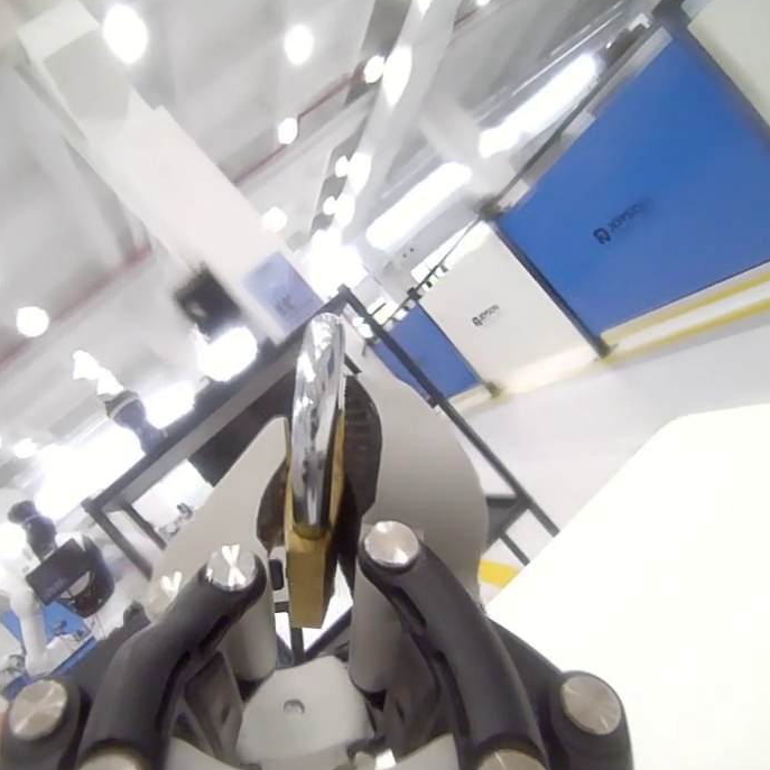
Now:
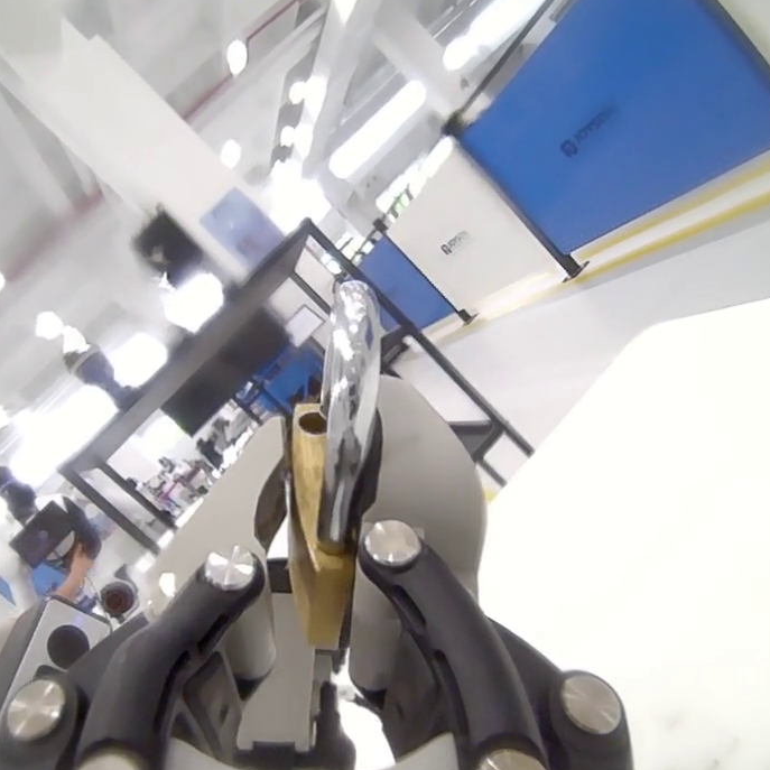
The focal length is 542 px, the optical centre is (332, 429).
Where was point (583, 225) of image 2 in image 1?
[613, 308]
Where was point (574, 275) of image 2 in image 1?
[603, 355]
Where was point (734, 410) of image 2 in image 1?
[758, 505]
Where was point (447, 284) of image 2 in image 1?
[476, 355]
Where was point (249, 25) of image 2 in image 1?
[302, 104]
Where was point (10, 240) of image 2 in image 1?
[60, 284]
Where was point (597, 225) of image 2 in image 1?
[629, 309]
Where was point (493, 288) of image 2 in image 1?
[522, 362]
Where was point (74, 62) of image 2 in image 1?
[137, 128]
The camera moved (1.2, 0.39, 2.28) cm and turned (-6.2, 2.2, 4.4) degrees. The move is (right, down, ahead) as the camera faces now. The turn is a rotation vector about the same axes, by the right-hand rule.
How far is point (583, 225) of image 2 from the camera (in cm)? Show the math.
Same point in image 1: (613, 308)
Lens distortion: small
Without the rotation = (613, 308) rotated by (6.2, -2.2, -4.4) degrees = (583, 227)
Parallax in y = 227 - 225 = 2 px, too small to triangulate
Depth ≈ 308.3 cm
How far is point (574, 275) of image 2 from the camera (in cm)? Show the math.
Same point in image 1: (603, 355)
Lens distortion: small
Without the rotation = (603, 355) rotated by (6.2, -2.2, -4.4) degrees = (575, 276)
Parallax in x = 575 - 574 = 1 px, too small to triangulate
Depth ≈ 332.7 cm
